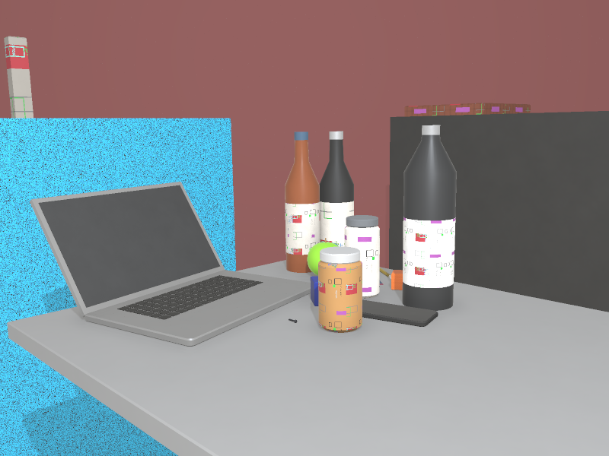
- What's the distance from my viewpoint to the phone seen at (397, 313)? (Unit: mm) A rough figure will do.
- 972 mm
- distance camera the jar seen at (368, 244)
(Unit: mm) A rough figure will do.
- 1065 mm
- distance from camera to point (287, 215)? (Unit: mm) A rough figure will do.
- 1284 mm
